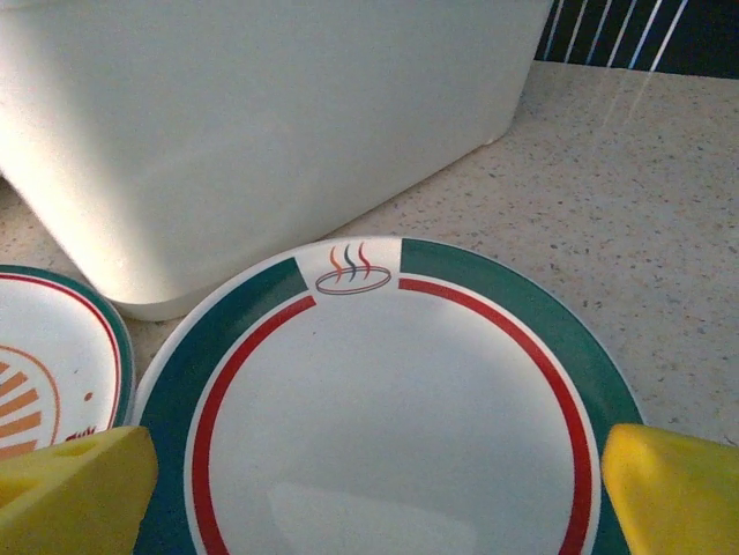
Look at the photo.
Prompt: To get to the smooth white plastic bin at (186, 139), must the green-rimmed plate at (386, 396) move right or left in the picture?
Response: Left

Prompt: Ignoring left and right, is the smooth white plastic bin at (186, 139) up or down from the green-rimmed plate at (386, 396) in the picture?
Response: Up

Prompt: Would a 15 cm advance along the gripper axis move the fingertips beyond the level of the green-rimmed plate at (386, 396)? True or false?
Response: True

